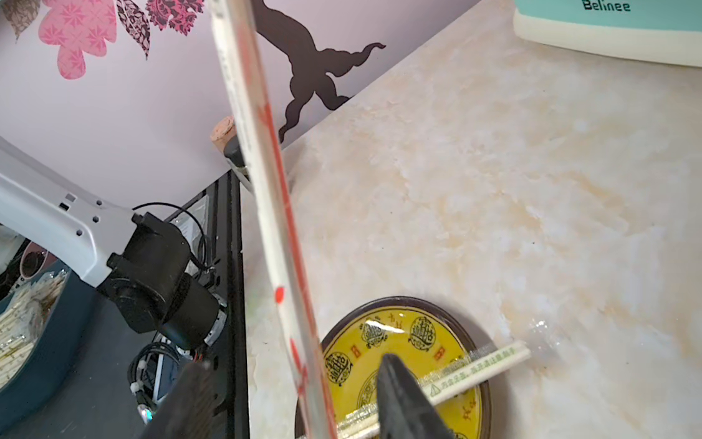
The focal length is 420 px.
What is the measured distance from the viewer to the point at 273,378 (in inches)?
16.52

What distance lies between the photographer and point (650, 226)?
1.067ft

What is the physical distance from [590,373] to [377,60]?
1.755 feet

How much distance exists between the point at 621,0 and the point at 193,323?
487mm

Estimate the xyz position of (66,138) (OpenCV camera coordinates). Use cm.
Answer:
(-47.7, -12.4, 63.0)

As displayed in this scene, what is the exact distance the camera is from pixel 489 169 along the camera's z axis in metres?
0.428

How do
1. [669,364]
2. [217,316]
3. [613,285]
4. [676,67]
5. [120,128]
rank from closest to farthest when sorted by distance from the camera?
1. [669,364]
2. [613,285]
3. [676,67]
4. [217,316]
5. [120,128]

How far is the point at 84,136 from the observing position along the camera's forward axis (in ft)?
2.091

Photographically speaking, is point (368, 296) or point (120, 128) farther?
point (120, 128)

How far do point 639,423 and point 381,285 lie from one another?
0.197m

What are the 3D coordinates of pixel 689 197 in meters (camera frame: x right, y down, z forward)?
(0.227, -0.018, 0.323)

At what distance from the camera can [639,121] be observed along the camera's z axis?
1.227ft

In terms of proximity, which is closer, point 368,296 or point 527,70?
point 368,296

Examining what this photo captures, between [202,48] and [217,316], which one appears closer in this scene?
[217,316]

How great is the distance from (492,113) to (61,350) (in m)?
0.658

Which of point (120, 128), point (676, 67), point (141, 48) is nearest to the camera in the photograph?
point (676, 67)

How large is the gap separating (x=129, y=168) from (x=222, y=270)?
299 mm

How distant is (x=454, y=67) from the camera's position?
562mm

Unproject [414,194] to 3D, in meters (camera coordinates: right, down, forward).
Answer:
(0.065, -0.029, 0.465)

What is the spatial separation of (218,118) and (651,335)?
0.609 meters

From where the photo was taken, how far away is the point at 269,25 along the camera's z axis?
62.0 centimetres

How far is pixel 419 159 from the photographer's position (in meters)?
0.493

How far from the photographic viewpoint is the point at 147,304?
405 mm
